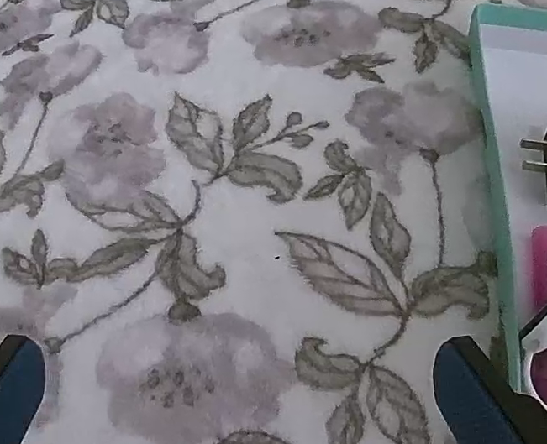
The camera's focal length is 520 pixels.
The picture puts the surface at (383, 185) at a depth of nine inches.
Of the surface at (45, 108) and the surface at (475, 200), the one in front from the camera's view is the surface at (475, 200).
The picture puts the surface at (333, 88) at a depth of ten inches.
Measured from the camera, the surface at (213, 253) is nine inches away.
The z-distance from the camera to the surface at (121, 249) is nine inches.
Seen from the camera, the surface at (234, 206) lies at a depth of nine inches.
